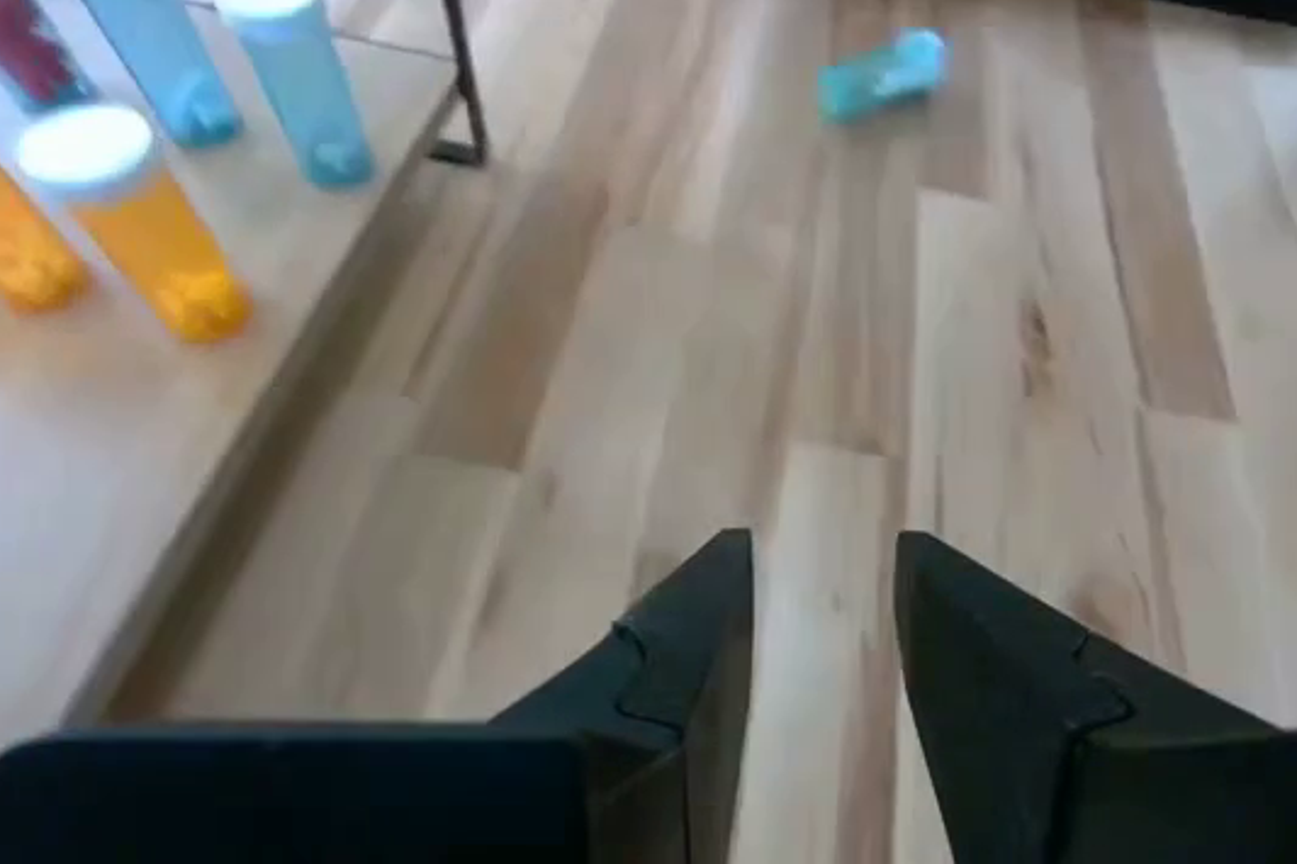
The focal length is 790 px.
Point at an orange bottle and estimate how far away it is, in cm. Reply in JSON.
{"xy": [91, 159], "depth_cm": 17.5}
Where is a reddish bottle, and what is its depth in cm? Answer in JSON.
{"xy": [20, 40], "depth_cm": 24.2}
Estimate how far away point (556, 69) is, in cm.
37.2
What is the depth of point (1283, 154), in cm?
40.5
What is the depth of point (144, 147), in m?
0.179
